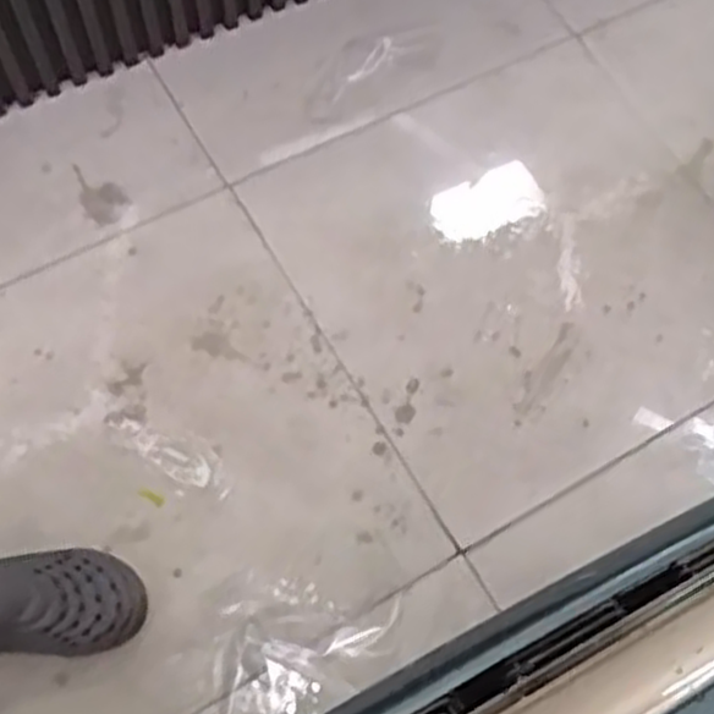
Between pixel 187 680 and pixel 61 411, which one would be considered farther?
pixel 61 411

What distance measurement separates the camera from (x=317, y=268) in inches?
53.50

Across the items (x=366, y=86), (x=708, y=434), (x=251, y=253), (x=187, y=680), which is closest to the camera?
(x=187, y=680)

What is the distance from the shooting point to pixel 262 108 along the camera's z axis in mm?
1564

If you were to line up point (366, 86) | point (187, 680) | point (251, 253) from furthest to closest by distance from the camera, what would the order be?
1. point (366, 86)
2. point (251, 253)
3. point (187, 680)

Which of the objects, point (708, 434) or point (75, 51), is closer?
point (708, 434)

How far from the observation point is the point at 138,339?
4.304ft

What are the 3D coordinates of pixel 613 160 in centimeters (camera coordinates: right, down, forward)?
(44.2, -33.7, 164.6)

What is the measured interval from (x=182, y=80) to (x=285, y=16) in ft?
0.715

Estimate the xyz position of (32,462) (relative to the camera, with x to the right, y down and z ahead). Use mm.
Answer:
(-420, 139, 1267)

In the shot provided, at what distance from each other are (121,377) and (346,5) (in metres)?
0.804

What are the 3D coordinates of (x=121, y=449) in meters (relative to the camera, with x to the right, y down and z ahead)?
(-0.303, 0.120, 1.253)

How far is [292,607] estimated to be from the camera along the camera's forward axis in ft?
3.635

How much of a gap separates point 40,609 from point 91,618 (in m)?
0.060

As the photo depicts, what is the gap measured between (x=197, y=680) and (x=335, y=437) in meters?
0.344

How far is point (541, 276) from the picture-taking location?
135.8 cm

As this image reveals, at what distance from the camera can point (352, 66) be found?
162.6 cm

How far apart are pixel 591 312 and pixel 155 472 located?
0.628m

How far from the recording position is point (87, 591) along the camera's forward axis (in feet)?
3.564

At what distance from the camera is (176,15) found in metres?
1.516

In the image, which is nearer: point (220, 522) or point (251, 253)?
point (220, 522)

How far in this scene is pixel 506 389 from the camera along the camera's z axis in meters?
1.278

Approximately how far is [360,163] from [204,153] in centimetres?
23.7
